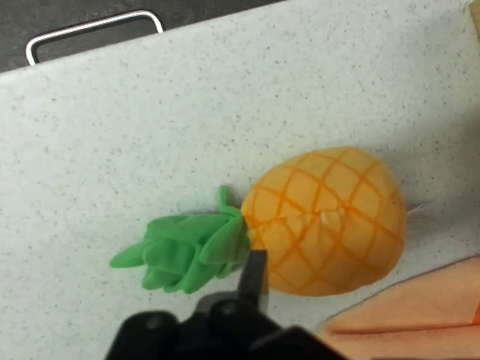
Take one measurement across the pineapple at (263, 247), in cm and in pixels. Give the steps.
Actual span: about 15.4 cm
Edges: (162, 288), (400, 193)
Span in the image = sqrt((400 - 162)^2 + (288 - 193)^2) = 256 px
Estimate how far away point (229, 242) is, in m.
0.242
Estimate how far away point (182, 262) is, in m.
0.251
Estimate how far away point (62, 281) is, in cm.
27.1
